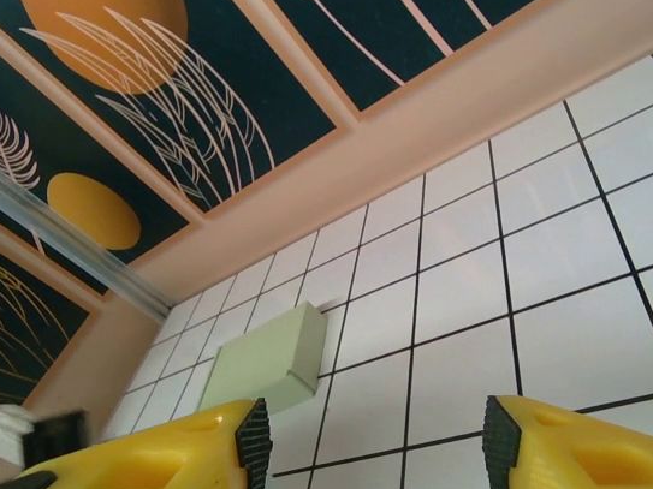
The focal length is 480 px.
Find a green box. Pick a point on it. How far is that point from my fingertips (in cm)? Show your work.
Where the fingertips would meet: pixel (375, 422), depth ≈ 9.3 cm
Green box: pixel (265, 357), depth ≈ 52.5 cm
Ahead = object depth - fingertip depth = 52.5 - 9.3 = 43.2 cm
Right of the fingertips ≈ -11.3 cm
Down from the fingertips ≈ 8.7 cm
Straight-line distance = √(ahead² + right² + down²) = √(43.2² + (-11.3)² + 8.7²) = 45.5 cm
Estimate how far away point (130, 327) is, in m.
0.95
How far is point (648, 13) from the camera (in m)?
0.53
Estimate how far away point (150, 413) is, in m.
0.70
